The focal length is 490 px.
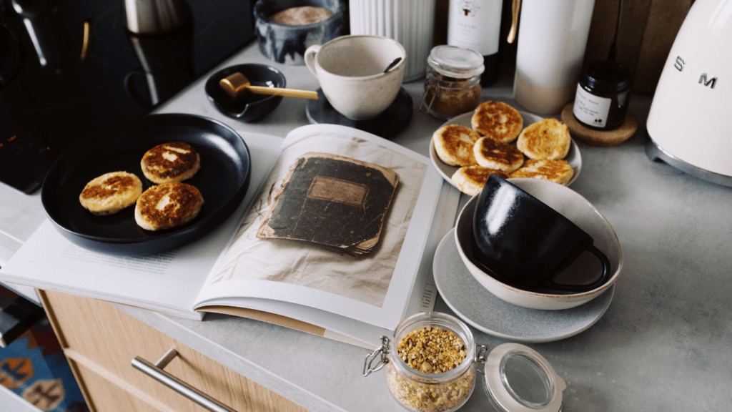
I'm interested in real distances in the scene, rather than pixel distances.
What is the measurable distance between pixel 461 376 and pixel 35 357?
0.85 m

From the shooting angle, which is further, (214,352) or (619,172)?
(619,172)

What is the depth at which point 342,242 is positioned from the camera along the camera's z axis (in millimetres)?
631

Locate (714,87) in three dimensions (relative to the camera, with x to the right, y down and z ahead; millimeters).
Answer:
(441, -150, 623)

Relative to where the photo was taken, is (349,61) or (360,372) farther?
(349,61)

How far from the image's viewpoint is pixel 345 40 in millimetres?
847

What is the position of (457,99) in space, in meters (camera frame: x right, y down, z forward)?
(0.16, -0.18, 0.86)

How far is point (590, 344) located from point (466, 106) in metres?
0.47

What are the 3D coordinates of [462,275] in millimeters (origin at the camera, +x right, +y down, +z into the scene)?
(118, 85, 601)

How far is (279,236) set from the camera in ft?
2.09

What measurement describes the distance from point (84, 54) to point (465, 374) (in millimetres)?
1151

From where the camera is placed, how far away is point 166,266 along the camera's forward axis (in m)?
0.65

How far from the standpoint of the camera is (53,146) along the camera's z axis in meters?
0.87

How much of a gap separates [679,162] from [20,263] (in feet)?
3.03

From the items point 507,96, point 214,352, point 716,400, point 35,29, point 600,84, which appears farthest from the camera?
point 35,29

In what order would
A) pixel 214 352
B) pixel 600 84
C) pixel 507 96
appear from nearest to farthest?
pixel 214 352
pixel 600 84
pixel 507 96

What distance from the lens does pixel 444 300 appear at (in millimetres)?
583

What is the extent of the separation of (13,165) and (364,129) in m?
0.58

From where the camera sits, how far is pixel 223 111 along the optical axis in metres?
0.88

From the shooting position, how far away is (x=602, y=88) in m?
0.75

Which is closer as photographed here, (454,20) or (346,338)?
(346,338)

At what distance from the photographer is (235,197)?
0.68 metres

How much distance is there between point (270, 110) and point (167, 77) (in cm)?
30
